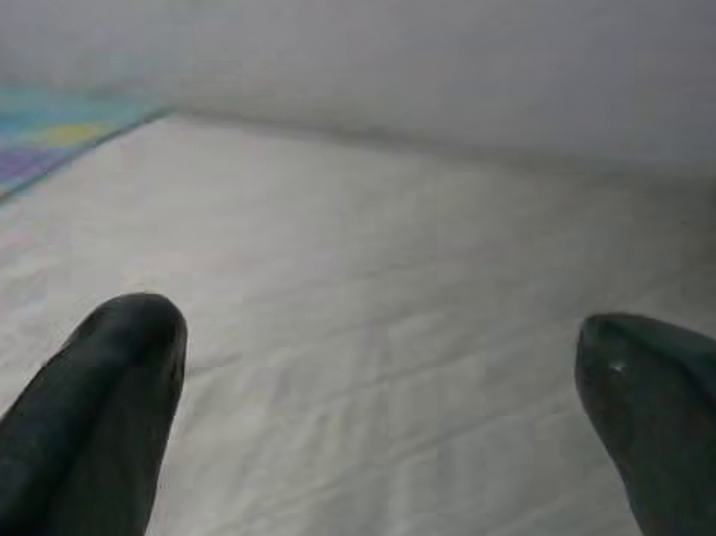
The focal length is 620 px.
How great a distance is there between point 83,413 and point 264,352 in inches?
24.99

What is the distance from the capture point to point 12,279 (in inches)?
30.21

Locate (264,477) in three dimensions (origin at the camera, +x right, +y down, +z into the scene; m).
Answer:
(-0.082, 0.184, 0.537)

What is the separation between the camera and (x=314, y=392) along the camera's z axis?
645 millimetres

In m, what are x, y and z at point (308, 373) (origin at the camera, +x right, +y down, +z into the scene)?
(-0.054, 0.115, 0.668)

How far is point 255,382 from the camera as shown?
25.41 inches

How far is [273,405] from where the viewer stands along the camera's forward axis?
618 mm

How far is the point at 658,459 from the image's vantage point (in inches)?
3.09

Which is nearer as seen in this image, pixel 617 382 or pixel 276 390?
pixel 617 382

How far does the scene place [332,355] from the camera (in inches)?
27.69

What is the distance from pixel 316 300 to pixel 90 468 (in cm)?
73.3

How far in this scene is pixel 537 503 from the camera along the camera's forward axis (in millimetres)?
553

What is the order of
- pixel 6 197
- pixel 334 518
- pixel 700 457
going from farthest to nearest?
pixel 6 197
pixel 334 518
pixel 700 457

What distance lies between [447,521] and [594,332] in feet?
1.548

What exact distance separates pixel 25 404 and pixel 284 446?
1.735 feet

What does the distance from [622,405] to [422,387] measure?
0.598 meters

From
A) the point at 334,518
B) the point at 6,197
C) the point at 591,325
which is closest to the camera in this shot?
the point at 591,325

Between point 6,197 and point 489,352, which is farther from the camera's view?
point 6,197

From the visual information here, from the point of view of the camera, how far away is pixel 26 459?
5.9 cm

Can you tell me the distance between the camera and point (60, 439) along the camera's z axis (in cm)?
6.2

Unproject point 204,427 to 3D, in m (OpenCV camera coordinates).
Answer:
(-0.146, 0.152, 0.581)

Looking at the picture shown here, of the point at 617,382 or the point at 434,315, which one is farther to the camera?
the point at 434,315

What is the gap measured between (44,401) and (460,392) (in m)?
0.637
